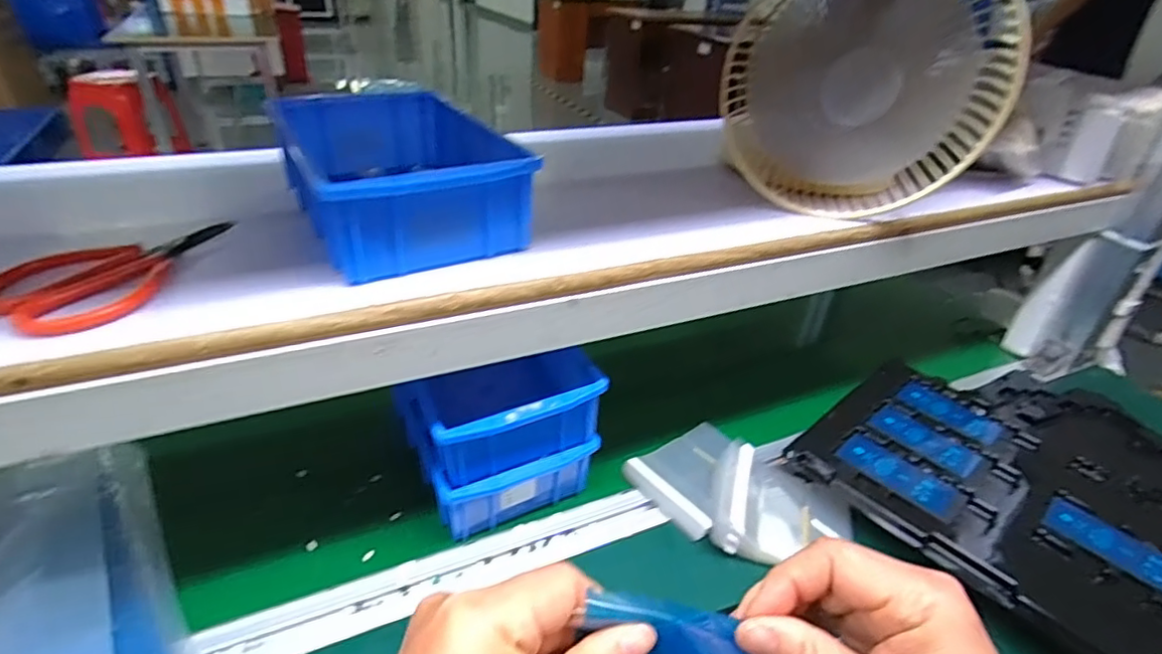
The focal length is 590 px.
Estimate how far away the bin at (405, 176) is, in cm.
41.3
